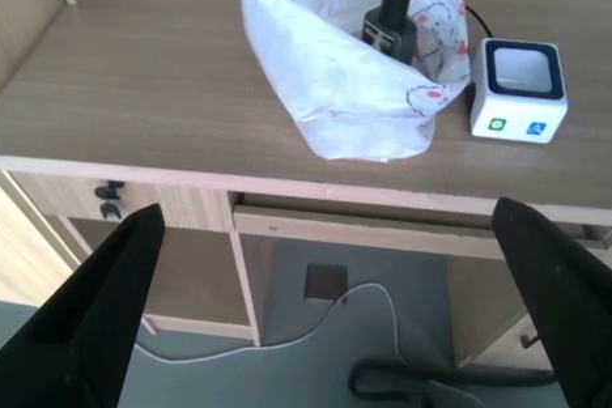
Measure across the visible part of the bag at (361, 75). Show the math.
Physical size ≈ 22.7 cm
Opposite edges: (267, 75), (468, 75)
Apparent size = 468 − 267 = 201 px
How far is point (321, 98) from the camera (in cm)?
43.5
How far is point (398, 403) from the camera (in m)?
1.03
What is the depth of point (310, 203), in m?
0.59
